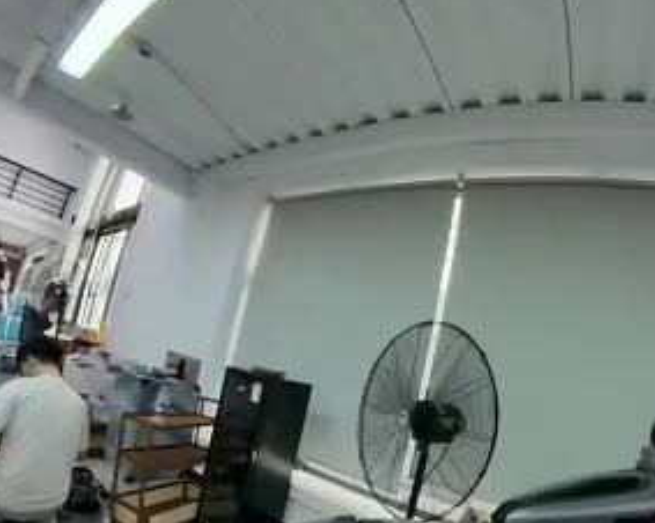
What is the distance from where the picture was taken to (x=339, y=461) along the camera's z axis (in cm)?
203.7

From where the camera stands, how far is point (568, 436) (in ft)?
4.526

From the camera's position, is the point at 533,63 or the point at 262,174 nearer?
the point at 533,63

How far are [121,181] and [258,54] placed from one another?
477.9cm

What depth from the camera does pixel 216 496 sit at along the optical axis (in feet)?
5.595

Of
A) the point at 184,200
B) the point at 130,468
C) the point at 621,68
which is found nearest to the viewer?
the point at 621,68

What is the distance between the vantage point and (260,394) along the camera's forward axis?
180.9 centimetres

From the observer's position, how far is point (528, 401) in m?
1.572

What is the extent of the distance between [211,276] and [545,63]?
301.6 cm

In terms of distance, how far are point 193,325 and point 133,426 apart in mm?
1171

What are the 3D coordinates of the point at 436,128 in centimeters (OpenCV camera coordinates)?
(71.3, -92.1, 230.7)

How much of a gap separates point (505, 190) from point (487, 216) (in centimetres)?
22.0

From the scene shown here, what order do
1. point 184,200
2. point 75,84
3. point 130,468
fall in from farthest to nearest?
point 184,200 > point 75,84 > point 130,468

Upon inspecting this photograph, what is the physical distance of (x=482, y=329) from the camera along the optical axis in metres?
1.887

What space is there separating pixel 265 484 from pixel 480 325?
158.8cm

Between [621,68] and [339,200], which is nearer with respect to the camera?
[621,68]

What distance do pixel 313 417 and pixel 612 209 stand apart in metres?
2.370

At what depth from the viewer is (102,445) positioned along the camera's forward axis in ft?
8.204

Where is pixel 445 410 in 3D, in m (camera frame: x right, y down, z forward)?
(0.460, 0.570, 1.214)

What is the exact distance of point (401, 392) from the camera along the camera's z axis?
1246 mm

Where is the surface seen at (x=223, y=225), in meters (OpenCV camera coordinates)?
(-1.016, -0.369, 3.445)

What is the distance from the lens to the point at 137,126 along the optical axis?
127.63 inches

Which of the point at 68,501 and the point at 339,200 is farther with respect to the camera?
the point at 339,200
